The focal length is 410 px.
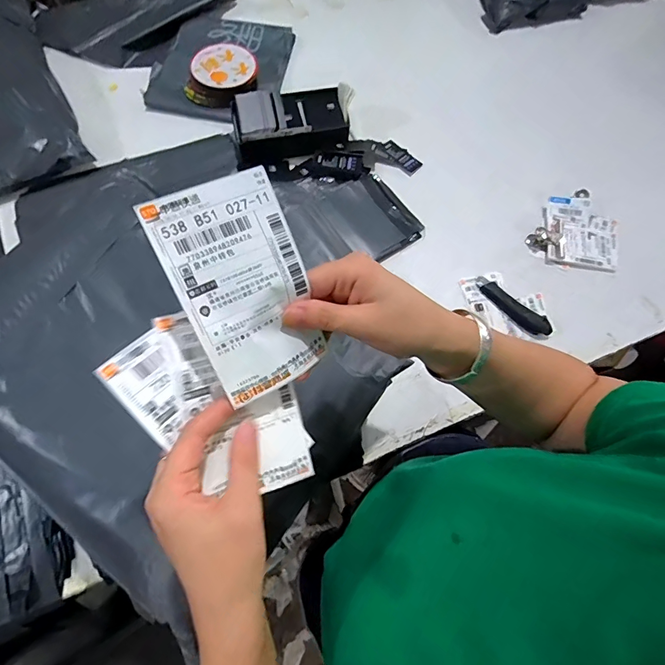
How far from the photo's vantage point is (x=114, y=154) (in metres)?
0.81

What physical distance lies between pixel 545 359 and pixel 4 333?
53.8 cm

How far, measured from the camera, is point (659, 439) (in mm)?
255

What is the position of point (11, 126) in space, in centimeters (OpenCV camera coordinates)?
(-58.2, -37.3, 74.9)

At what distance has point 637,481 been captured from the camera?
231mm

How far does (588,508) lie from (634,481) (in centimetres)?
3.1

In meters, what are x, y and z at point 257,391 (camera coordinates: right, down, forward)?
(-0.048, 0.037, 0.263)

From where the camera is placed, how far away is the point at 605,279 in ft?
2.46

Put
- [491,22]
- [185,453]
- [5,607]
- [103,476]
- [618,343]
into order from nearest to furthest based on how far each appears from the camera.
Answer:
[185,453] → [103,476] → [5,607] → [618,343] → [491,22]

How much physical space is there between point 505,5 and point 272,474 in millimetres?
1123

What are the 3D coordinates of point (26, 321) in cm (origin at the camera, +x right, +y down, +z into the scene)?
(-32.6, -1.1, 44.1)

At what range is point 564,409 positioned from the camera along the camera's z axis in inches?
14.77

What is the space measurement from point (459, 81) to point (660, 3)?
1.577ft

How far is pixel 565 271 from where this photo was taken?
0.76 m

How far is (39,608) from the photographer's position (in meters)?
0.55

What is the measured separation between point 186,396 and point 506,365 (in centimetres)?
24.9

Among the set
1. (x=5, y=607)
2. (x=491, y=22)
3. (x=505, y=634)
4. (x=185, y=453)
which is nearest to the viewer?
(x=505, y=634)

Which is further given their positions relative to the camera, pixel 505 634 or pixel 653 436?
pixel 653 436

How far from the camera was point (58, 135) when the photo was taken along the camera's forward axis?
0.76 meters

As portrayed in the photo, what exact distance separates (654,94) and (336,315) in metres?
1.19

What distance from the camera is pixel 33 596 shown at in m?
0.55

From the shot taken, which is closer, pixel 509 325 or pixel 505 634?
pixel 505 634
